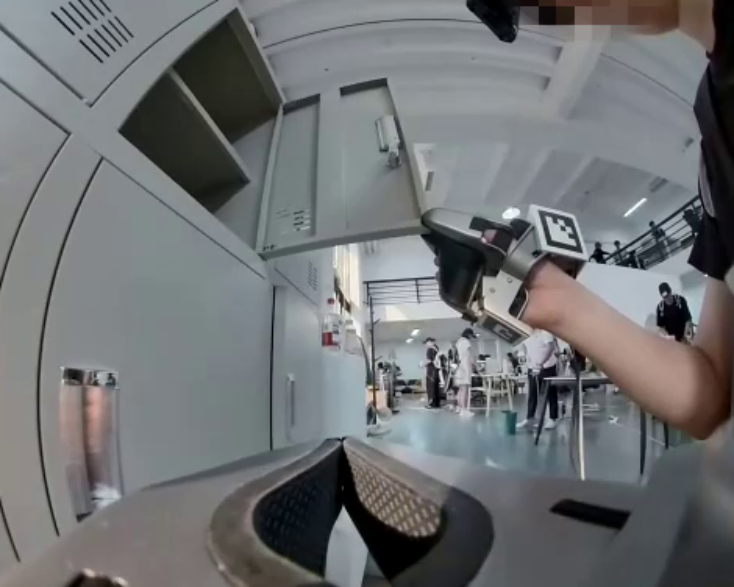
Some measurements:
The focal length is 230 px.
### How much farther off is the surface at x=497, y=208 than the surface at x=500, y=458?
about 3.14 meters

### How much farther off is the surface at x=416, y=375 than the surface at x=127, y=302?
about 4.82 meters

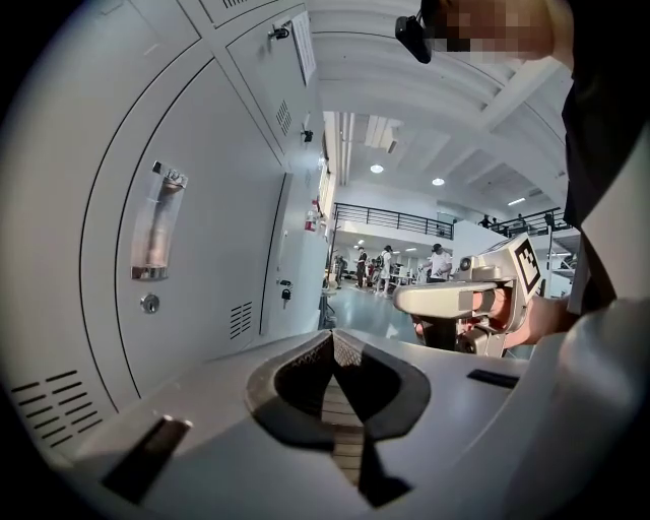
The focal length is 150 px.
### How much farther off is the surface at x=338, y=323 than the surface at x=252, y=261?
about 1.86 meters

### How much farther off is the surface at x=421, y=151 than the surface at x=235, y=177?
about 3.51 meters

